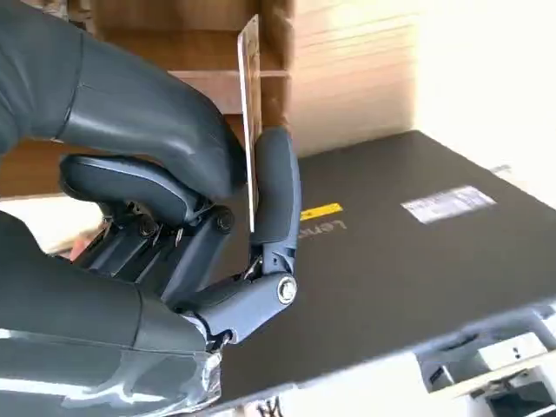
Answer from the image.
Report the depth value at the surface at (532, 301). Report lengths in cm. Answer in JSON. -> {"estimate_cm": 22.9}
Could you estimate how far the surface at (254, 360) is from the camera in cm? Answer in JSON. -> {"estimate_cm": 21.7}
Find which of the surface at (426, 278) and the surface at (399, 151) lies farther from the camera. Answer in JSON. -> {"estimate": "surface at (399, 151)"}
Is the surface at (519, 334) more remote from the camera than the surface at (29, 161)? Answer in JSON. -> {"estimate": true}
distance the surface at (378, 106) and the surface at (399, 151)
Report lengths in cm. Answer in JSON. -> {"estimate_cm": 5.5}
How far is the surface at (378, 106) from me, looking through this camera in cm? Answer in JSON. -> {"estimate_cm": 42.2}
